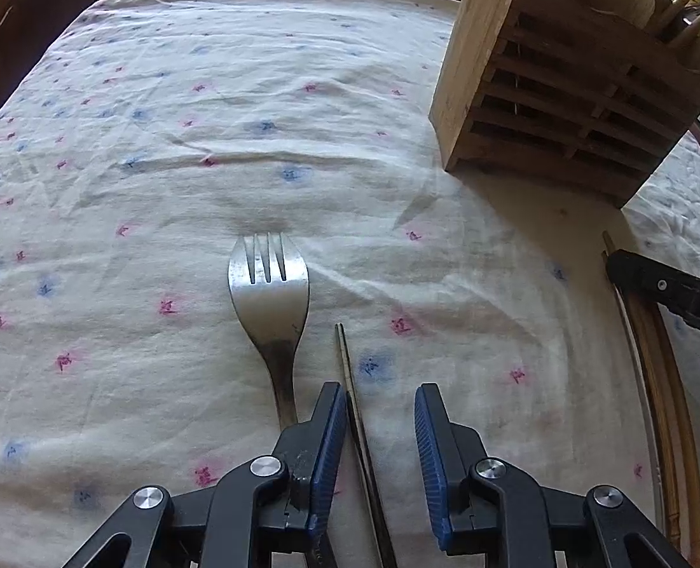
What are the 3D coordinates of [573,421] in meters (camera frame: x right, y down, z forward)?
(0.089, 0.055, 0.132)

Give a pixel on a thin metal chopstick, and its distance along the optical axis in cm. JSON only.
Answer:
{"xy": [354, 394], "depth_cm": 12.8}

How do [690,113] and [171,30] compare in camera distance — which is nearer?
[690,113]

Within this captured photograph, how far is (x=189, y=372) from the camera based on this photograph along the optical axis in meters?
0.122

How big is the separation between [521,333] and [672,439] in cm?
10.4

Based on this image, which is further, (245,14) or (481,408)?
(245,14)

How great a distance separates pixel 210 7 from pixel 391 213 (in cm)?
31.1

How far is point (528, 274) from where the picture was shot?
0.169m

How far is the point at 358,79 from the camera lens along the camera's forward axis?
238 millimetres

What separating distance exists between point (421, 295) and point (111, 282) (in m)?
0.124

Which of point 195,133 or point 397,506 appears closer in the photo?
point 397,506

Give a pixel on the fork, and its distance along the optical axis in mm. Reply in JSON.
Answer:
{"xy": [268, 292], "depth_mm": 129}

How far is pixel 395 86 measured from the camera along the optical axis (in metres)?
0.241

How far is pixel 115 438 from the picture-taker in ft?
0.344

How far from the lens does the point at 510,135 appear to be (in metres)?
0.184

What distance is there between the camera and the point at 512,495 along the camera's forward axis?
64 millimetres

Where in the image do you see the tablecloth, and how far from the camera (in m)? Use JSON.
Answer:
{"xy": [141, 165], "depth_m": 0.169}

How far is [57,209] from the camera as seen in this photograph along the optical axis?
14.8 cm

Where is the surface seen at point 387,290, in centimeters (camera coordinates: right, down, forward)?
(1.4, 0.2, 15.2)

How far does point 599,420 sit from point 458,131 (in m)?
0.153
